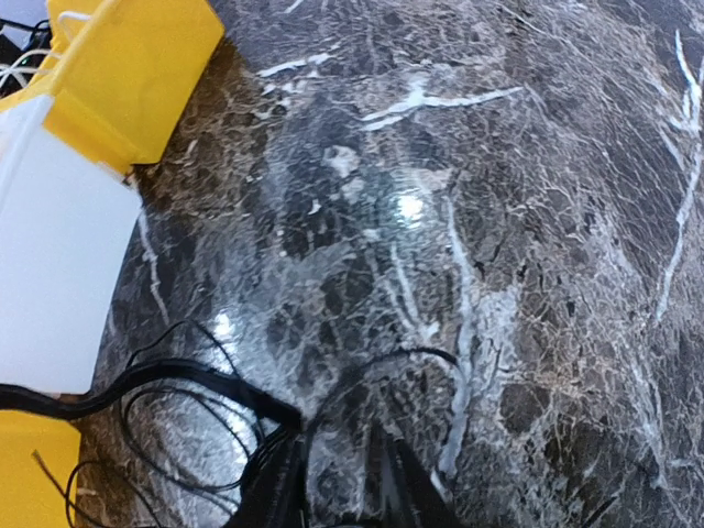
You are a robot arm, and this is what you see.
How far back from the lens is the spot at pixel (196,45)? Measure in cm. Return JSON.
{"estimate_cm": 17.7}
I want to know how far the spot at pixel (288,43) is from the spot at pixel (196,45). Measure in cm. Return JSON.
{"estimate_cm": 5.3}
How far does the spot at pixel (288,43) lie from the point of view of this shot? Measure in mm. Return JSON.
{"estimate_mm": 180}
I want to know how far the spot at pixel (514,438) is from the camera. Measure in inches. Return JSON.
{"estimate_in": 4.0}
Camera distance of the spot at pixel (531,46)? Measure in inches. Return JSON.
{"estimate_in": 5.5}
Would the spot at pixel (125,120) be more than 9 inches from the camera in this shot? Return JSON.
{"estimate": false}
